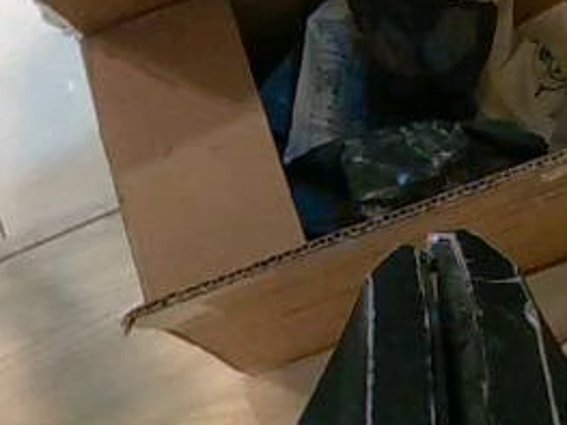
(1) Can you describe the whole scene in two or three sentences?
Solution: An open brown cardboard box sits on a light-coloured floor, with dark, whitish and tan bags or packages inside it. A black gripper with pale scuffed edges reaches in from the bottom right, in front of the box. The picture is somewhat blurry, and the inside of the box is dark.
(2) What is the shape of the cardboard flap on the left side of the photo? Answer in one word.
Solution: Rectangular
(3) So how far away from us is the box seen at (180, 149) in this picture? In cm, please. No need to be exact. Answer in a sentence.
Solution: The box seen at (180, 149) has a depth from the camera of 47 centimetres.
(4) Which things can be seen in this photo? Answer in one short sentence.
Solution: An open cardboard box holding several bags or packages, a pale floor, and black gripper fingers.
